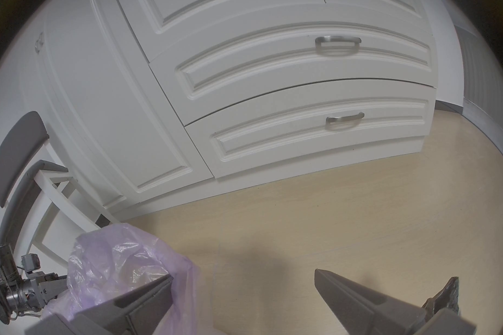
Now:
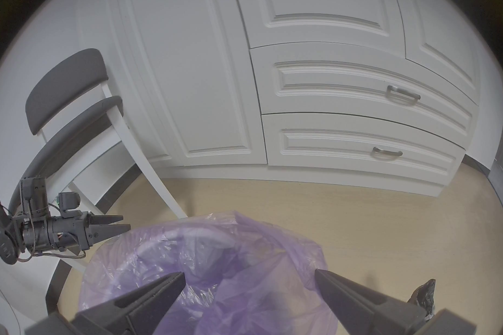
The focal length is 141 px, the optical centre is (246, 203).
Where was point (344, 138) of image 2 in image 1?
[286, 119]
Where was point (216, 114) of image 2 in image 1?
[144, 142]
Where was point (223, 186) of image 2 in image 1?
[181, 213]
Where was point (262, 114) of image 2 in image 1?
[185, 125]
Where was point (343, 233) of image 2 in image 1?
[318, 233]
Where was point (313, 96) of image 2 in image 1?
[230, 85]
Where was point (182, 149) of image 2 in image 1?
[131, 186]
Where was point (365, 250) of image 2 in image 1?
[351, 246]
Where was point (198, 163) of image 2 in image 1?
[151, 196]
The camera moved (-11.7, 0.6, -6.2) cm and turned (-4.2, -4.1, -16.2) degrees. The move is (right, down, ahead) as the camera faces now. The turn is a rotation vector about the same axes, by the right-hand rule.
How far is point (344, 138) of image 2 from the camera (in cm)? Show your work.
In image 1: (286, 119)
Lens distortion: too large to triangulate
Depth by eye ≈ 34.0 cm
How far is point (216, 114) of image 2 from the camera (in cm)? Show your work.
In image 1: (144, 142)
Lens distortion: too large to triangulate
Depth by eye ≈ 40.3 cm
